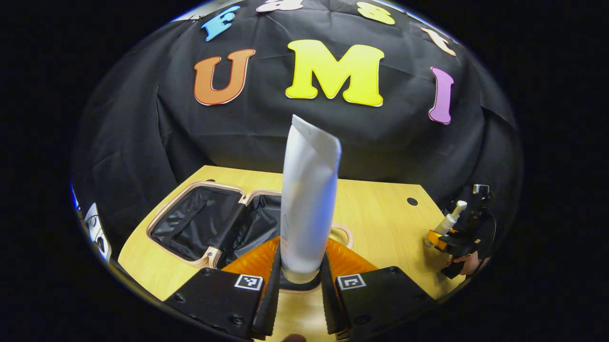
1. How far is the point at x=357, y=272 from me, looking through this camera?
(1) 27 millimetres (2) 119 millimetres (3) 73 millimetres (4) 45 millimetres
(3)
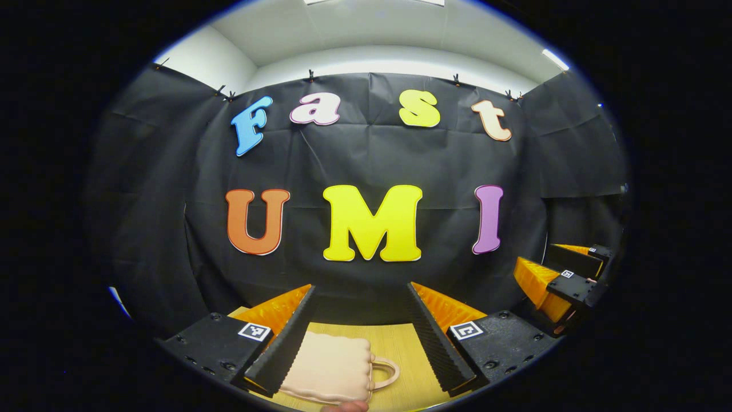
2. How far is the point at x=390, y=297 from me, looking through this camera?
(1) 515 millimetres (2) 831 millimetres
(1)
